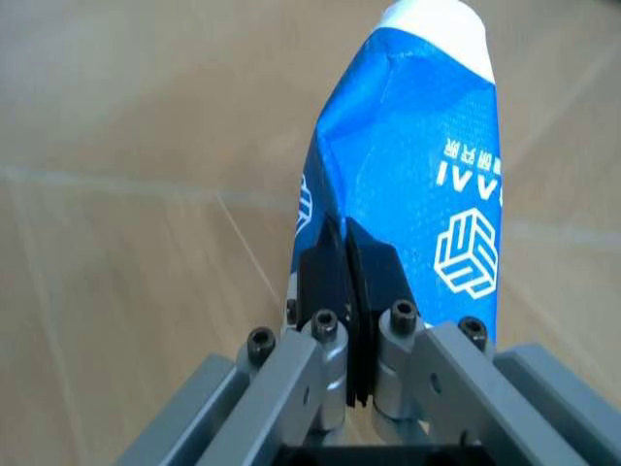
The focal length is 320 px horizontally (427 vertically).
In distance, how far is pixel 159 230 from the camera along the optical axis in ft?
0.846

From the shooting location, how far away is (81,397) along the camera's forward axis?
211 mm

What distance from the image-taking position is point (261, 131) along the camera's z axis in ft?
0.968

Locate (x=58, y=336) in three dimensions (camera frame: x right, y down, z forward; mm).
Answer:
(-184, 56, 227)

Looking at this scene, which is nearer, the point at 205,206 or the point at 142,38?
the point at 205,206

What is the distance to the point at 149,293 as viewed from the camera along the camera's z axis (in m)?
0.238

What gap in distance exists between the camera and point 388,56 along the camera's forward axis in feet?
0.450

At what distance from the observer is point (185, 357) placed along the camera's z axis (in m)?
0.219

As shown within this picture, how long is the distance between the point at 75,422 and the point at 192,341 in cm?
8.3

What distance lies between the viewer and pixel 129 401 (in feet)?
0.686

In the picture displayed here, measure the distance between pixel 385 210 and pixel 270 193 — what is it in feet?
0.506

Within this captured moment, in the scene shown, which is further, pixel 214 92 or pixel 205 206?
pixel 214 92

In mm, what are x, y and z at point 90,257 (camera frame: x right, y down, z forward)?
(-177, 14, 251)

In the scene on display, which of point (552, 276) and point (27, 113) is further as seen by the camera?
point (27, 113)

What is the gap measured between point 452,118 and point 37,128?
0.375 m

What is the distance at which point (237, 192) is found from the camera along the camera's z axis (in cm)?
27.0

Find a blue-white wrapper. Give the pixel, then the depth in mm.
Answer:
(427, 175), 133 mm

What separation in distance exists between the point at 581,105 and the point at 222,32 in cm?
37.0
